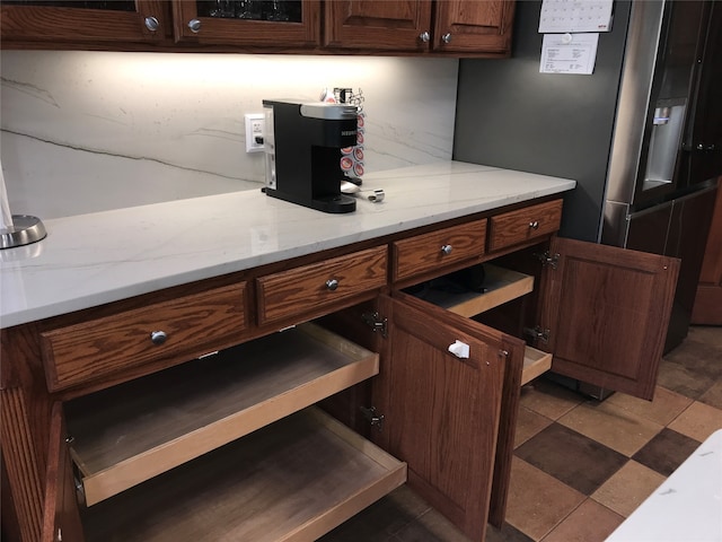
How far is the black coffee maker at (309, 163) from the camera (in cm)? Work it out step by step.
Endpoints: (315, 102), (315, 210)
Physical size ≈ 30.4 cm
Size in the image = 210 - 102 = 108 px
Focal length ≈ 590 px
Depth = focal length * physical size / size in the image = 590 * 30.4 / 108 = 166.1 cm
